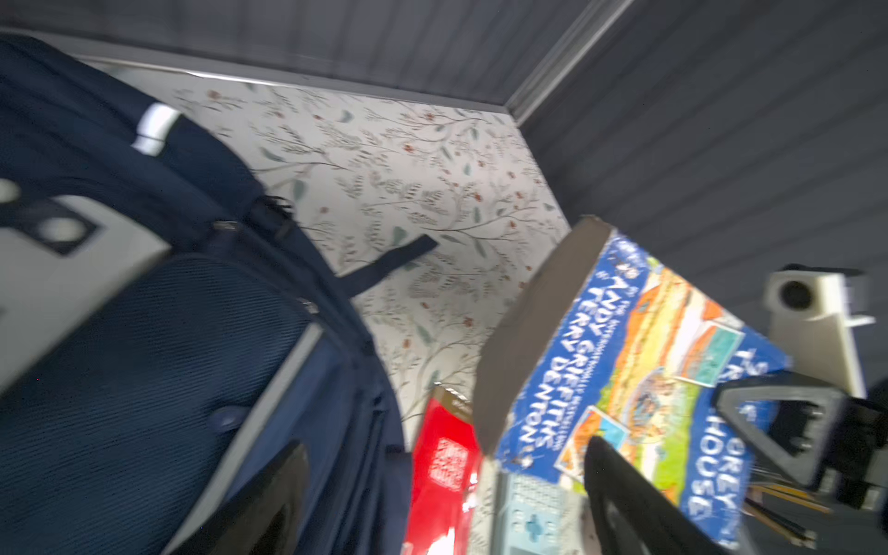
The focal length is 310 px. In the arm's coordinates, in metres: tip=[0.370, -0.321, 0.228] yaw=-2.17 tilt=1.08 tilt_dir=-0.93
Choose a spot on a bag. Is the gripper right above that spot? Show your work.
Bag: pixel (120, 366)
Where the gripper would land: (318, 462)
Gap right in the image ~ -0.120 m
Gap up in the image ~ 0.046 m
Image right, in the arm's axes = (cos(yaw), sin(yaw)) = (cos(-2.17), sin(-2.17)) = (-0.564, -0.826)
Image up, in the arm's axes = (-sin(yaw), cos(yaw)) = (0.826, -0.564)
Move = gap right * image right + gap up * image up = -0.120 * (-0.564, -0.826) + 0.046 * (0.826, -0.564) = (0.106, 0.073) m
New position = tip + move = (0.370, -0.321) + (0.106, 0.073) = (0.476, -0.248) m
Length of the move = sqrt(0.106**2 + 0.073**2) = 0.129 m
Lined up (within 0.02 m)? 0.129 >= 0.02, so no
